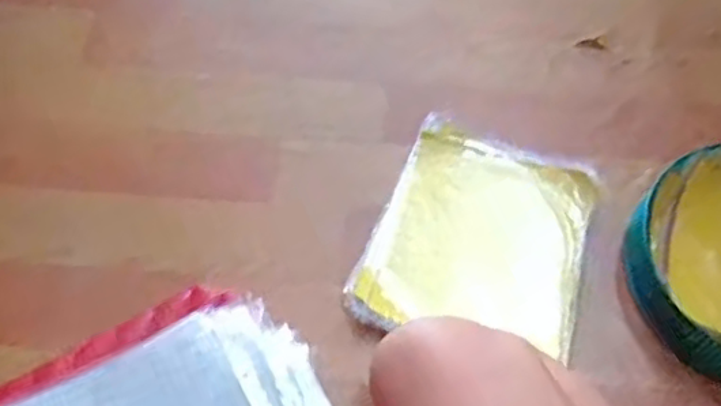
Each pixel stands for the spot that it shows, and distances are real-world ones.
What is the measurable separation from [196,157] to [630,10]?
0.524 metres

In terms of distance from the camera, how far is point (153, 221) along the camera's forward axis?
75.6 cm

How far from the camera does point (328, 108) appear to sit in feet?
2.739

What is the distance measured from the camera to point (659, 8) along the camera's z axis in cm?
87.1

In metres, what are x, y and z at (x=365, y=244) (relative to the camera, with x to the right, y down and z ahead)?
(0.005, 0.040, 0.737)

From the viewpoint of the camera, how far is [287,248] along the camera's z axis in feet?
2.473

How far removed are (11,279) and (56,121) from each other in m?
0.161

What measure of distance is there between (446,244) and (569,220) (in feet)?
0.407

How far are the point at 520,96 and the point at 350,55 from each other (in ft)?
0.668

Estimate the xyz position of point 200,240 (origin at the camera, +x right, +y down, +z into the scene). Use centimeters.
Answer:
(-15.9, 3.7, 75.6)

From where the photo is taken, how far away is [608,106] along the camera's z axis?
0.873 m

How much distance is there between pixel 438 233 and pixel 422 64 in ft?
0.798

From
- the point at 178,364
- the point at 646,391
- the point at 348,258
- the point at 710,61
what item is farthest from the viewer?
the point at 710,61

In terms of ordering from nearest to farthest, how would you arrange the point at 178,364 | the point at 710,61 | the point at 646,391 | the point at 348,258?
the point at 178,364, the point at 646,391, the point at 348,258, the point at 710,61

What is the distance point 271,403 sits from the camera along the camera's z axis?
39.2cm

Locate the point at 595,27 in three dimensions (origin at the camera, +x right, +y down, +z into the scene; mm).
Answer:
(276, -206, 893)

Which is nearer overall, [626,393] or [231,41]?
[626,393]

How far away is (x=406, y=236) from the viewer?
0.728 metres

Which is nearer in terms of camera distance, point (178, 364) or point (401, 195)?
point (178, 364)

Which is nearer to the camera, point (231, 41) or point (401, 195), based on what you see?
point (401, 195)

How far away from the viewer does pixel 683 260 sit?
73.7 centimetres

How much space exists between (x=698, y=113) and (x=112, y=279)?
2.125ft

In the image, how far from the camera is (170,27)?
870 mm
